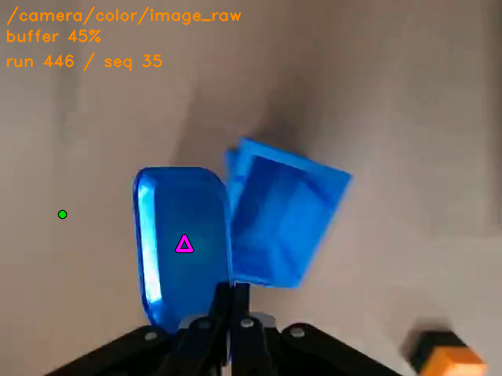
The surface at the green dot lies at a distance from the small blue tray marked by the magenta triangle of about 0.261 meters.
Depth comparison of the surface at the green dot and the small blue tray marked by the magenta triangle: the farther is the surface at the green dot.
